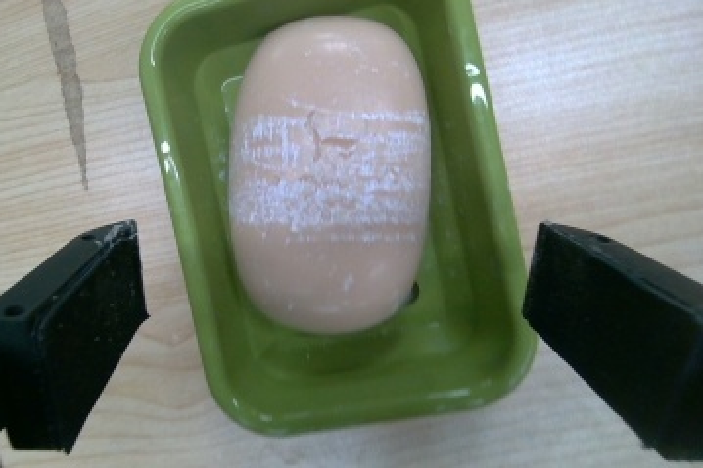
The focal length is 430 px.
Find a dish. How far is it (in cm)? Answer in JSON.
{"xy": [169, 183], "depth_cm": 12.3}
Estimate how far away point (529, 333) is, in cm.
11.8
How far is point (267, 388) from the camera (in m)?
0.133
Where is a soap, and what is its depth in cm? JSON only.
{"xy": [328, 175], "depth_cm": 11.2}
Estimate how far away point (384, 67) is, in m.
0.114
